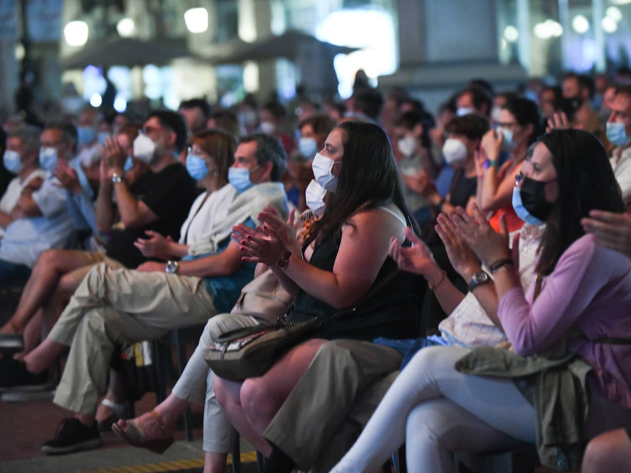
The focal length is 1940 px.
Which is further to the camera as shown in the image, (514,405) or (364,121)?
(364,121)

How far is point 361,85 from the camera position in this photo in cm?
2312

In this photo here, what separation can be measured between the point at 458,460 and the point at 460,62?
19206 mm

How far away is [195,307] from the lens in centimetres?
938

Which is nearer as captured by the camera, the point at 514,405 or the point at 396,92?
the point at 514,405

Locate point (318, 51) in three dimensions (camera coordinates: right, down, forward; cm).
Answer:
(7, -352, 3691)

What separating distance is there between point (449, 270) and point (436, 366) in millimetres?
4493

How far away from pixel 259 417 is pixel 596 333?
4.95ft

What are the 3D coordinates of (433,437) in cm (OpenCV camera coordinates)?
(33, 56, 542)

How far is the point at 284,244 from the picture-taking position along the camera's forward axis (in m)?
6.72

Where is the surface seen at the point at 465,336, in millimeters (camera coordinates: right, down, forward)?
(489, 326, 6337)

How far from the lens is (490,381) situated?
543cm

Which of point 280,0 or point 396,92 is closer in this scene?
point 396,92

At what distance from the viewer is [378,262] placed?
22.1ft

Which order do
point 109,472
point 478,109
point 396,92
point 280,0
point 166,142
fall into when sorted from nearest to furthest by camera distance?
1. point 109,472
2. point 166,142
3. point 478,109
4. point 396,92
5. point 280,0

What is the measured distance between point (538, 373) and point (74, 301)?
4572 mm

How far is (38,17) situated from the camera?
40.3m

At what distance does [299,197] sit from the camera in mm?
12354

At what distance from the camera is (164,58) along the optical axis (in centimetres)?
4041

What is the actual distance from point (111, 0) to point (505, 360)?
72088 millimetres

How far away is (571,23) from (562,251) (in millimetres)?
57988

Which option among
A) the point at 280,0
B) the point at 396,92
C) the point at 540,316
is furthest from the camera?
the point at 280,0

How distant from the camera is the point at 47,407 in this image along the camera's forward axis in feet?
35.6
